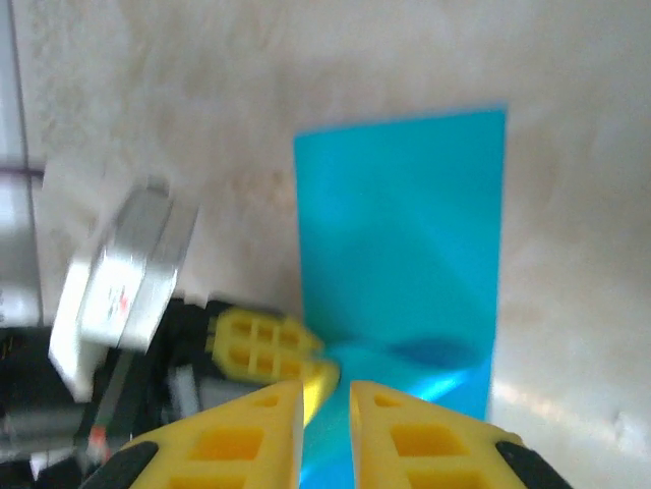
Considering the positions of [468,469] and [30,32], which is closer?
[468,469]

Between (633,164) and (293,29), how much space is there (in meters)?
0.154

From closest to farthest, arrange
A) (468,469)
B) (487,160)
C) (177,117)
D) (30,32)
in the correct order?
(468,469), (487,160), (177,117), (30,32)

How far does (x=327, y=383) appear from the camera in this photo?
187mm

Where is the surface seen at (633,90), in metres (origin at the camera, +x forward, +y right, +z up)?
(0.111, 0.087, 0.045)

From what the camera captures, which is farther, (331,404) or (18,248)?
(18,248)

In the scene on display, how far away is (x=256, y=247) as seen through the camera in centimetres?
23.2

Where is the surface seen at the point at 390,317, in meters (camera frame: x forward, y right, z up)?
(0.176, 0.028, -0.030)

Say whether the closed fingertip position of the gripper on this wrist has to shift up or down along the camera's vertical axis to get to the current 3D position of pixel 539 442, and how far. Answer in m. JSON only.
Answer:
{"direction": "down", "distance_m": 0.033}

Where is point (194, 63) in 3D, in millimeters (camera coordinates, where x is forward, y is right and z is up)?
(251, -83, 117)

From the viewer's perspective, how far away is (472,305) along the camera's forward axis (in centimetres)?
15.0

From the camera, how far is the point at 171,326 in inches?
6.80

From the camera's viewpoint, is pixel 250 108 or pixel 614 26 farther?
pixel 250 108

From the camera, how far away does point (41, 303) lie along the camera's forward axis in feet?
1.961

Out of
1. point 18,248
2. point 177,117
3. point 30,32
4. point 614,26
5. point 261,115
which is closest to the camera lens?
point 614,26

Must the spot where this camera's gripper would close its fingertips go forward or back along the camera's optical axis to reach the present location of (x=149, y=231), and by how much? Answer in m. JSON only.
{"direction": "forward", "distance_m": 0.033}

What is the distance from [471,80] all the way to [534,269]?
69 mm

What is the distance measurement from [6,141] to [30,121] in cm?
7.4

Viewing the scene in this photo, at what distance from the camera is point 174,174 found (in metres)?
0.284

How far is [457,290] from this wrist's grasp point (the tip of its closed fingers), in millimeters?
81

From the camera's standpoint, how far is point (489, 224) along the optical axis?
0.142 metres

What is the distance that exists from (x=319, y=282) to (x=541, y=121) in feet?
0.389

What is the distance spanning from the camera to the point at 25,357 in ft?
0.533

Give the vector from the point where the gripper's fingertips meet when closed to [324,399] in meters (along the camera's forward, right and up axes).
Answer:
(0.100, -0.001, -0.038)

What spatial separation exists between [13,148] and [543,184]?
2.225 ft

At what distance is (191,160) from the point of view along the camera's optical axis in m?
0.267

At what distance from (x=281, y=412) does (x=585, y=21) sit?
136mm
